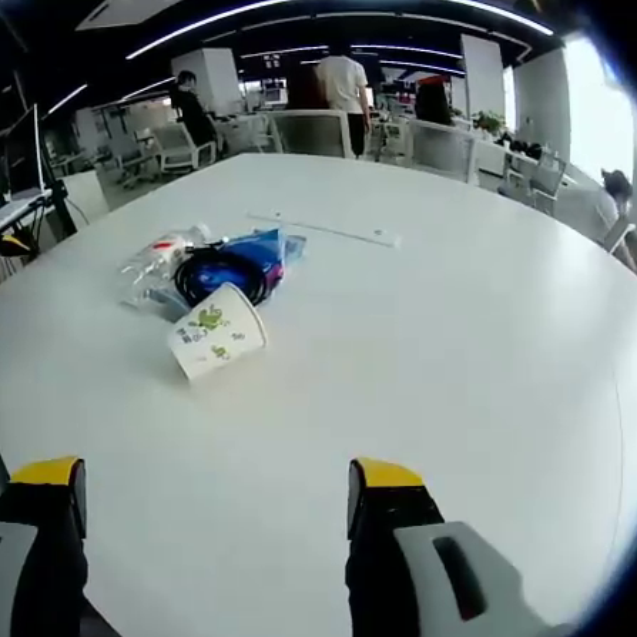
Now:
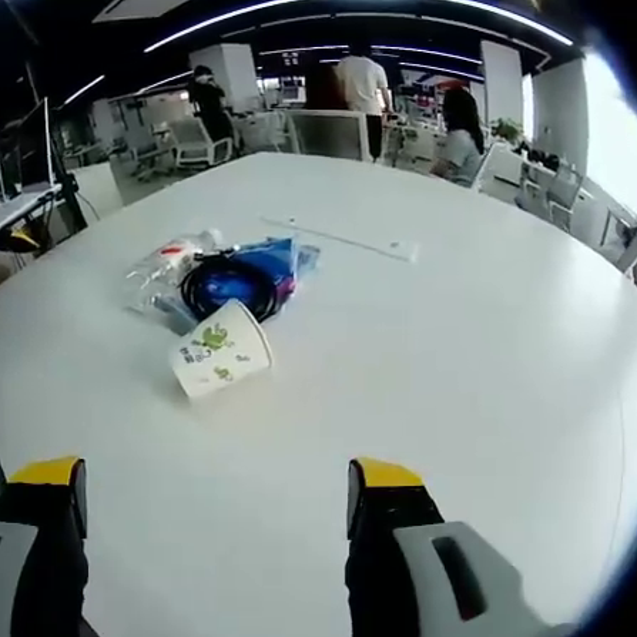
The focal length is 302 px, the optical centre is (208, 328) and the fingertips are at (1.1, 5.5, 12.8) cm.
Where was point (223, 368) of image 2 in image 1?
[219, 347]
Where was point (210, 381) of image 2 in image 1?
[207, 359]
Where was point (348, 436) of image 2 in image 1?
[340, 425]
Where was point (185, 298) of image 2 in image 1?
[179, 288]
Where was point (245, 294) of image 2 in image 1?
[237, 281]
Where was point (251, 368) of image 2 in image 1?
[246, 347]
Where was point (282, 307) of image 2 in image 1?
[272, 292]
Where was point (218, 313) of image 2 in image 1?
[212, 296]
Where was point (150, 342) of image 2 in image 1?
[145, 333]
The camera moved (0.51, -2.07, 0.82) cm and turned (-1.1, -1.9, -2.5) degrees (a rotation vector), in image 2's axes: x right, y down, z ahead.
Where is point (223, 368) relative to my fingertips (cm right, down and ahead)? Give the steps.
In image 1: (219, 347)
Lens distortion: small
With the camera's turn undone = (219, 347) rotated by (1.1, 1.9, 2.5) degrees = (228, 342)
Parallax in y = 342 − 368 = -26 px
Pixels from centre = 342 − 328 = 14 px
Depth = (focal length × move down − pixels from centre × move ahead) / parallax = (302 × (-2.07) − 14 × 0.82) / (-26) = (-625.14 − 11.48) / (-26) = -636.62 / (-26) = 24.5 cm
Right of the camera = (x − centre x) × depth / focal length = (223 − 208) × 24.5 / 302 = 1.2 cm
Down from the camera = (y − centre y) × depth / focal length = (368 − 328) × 24.5 / 302 = 3.2 cm
Offset = (right, down, depth) − fingertips = (1.2, 3.2, 24.5) − (1.1, 5.5, 12.8) = (0.1, -2.3, 11.7) cm
Would closing now pinch that exact spot? no
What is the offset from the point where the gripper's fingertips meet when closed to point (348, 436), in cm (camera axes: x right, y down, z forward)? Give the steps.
In image 1: (340, 425)
Lens distortion: too large to triangulate
Depth by eye ≈ 22.0 cm
Right of the camera ≈ 11.6 cm
Down from the camera ≈ 9.0 cm
Offset = (right, down, depth) − fingertips = (11.6, 9.0, 22.0) − (1.1, 5.5, 12.8) = (10.5, 3.5, 9.2) cm
Would closing now pinch that exact spot? no
